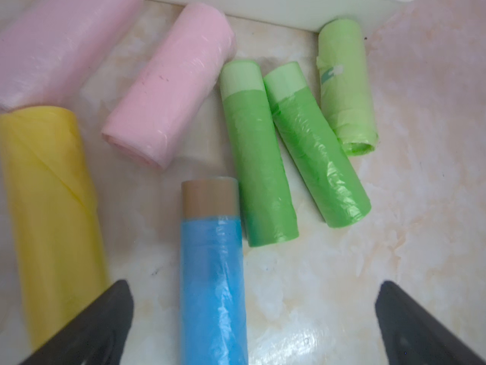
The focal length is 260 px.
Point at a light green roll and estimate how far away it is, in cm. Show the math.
Position in the image: (323, 165)
Edge pixels: (274, 70), (354, 223)
Apparent span = √((354 - 274)² + (223 - 70)²) = 173 px
Actual span ≈ 14.3 cm
Distance = focal length × actual span / apparent span = 260 × 14.3 / 173 = 21.5 cm
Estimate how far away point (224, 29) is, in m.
0.216
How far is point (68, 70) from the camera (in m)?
0.176
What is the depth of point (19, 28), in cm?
16.3
